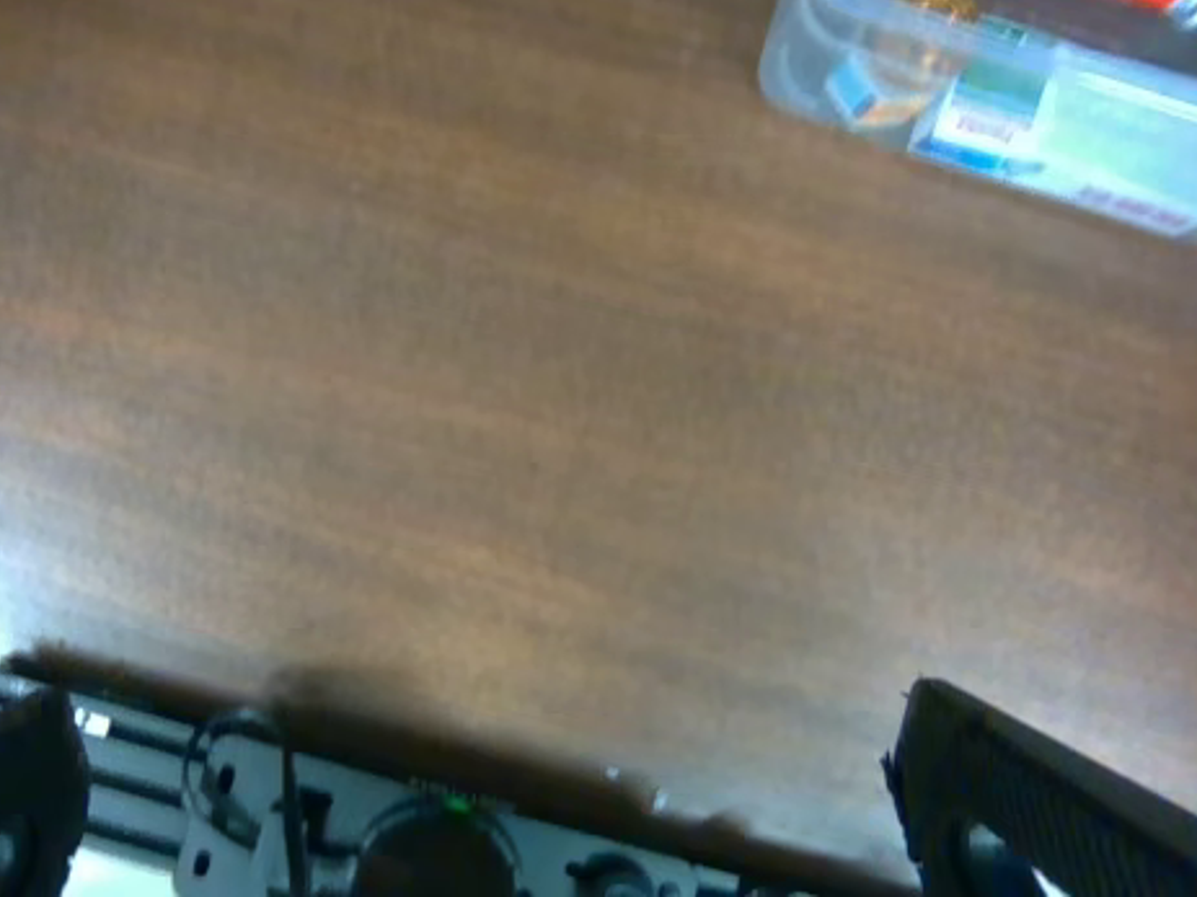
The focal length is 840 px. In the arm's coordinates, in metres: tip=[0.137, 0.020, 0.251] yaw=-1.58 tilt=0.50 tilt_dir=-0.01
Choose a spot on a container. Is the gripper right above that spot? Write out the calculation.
Container: at (1159, 151)
Spot straight below the gripper: (495, 538)
Offset right in the image ~ 0.235 m
Offset up in the image ~ 0.145 m
Image right, in the arm's axes = (cos(yaw), sin(yaw)) = (cos(-1.58), sin(-1.58)) = (-0.009, -1.000)
Image up, in the arm's axes = (-sin(yaw), cos(yaw)) = (1.000, -0.009)
Move = offset right * image right + offset up * image up = 0.235 * (-0.009, -1.000) + 0.145 * (1.000, -0.009) = (0.143, -0.236) m
Target = tip + move = (0.137, 0.020) + (0.143, -0.236) = (0.280, -0.216) m
Length of the move = sqrt(0.143**2 + (-0.236)**2) = 0.276 m
Lined up (within 0.02 m)? 0.276 >= 0.02, so no
